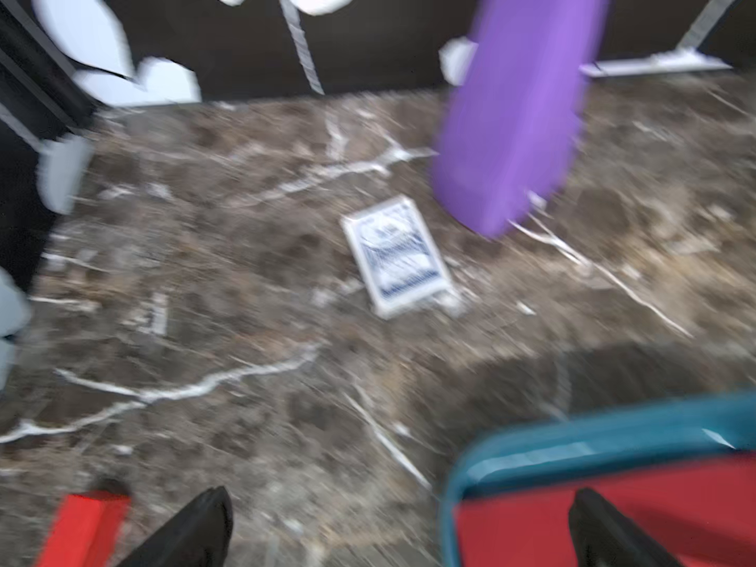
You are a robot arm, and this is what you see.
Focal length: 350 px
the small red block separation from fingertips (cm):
27
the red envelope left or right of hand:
right
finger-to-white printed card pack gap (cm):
23
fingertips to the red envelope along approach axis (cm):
7
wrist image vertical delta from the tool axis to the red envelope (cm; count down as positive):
11
